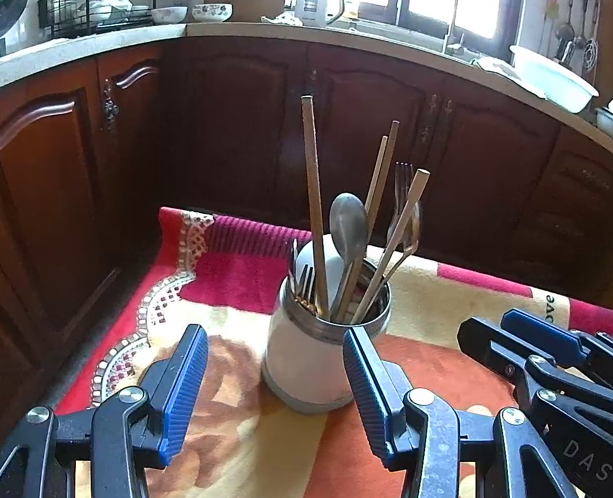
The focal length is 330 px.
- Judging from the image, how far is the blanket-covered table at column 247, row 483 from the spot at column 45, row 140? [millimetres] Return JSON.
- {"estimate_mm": 688}
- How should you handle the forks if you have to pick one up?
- By the handle, avoiding the tines
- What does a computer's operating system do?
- It manages the computer's hardware and lets other programs run on it.
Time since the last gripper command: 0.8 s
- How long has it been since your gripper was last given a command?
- My gripper was last given a command 0.8 seconds ago.
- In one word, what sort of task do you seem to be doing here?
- Sorting
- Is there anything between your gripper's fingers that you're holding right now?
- No, nothing is held
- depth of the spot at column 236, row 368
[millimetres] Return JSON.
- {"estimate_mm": 310}
